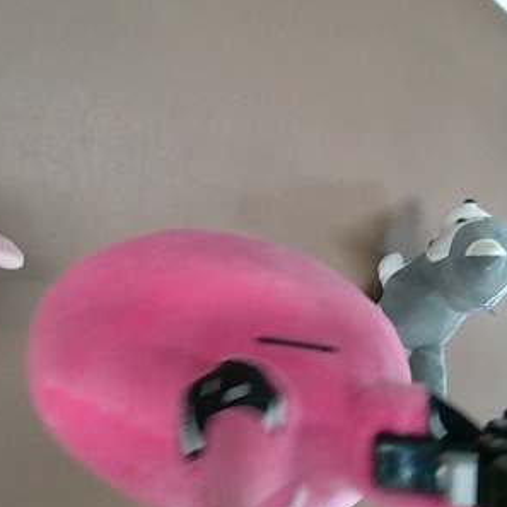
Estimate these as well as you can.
Query: Is the pink toy at (x=210, y=371)'s width under 24 centimeters?
Result: Yep.
Query: How far away from the viewer does the pink toy at (x=210, y=371) sit (cm)?
Result: About 32.6 centimeters.
